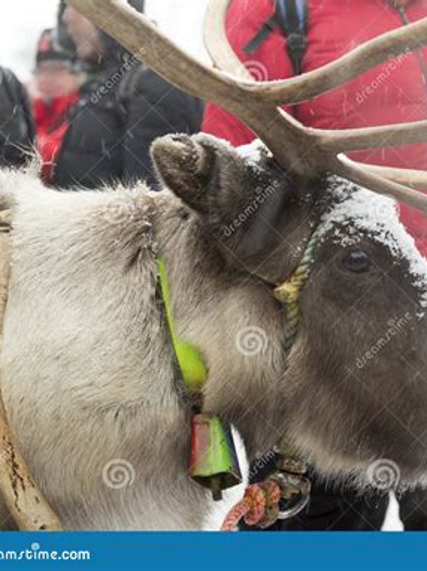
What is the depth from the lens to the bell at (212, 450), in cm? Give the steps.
Edge pixels: (200, 411), (219, 500)
Real span across the view: about 20.9 cm
Span in pixels = sqrt((219 - 200)^2 + (500 - 411)^2) = 91 px
Focal length: about 1070 px
Distance = focal length * real span / span in pixels = 1070 * 20.9 / 91 = 245.7 cm
